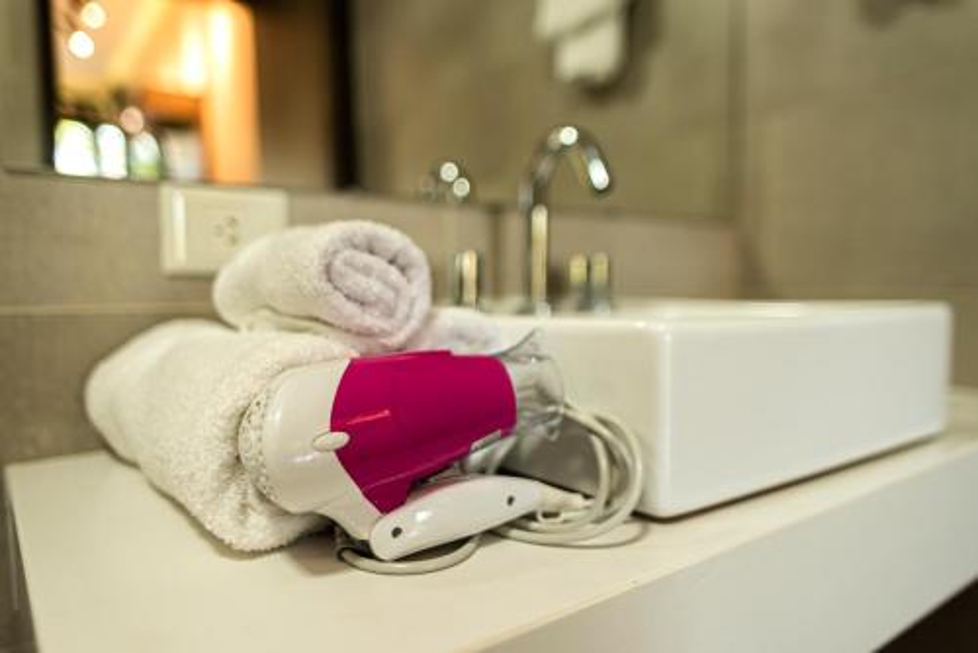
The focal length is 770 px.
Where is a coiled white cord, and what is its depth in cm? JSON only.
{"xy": [544, 524], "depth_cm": 55.4}
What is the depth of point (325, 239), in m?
0.56
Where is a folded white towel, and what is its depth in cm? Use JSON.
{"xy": [202, 419], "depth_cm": 50.8}
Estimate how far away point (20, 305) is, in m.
0.77
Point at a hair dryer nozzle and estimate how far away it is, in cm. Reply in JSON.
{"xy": [534, 386], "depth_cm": 58.7}
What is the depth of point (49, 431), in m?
0.78
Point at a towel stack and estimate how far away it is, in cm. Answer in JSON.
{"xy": [270, 335], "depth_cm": 55.9}
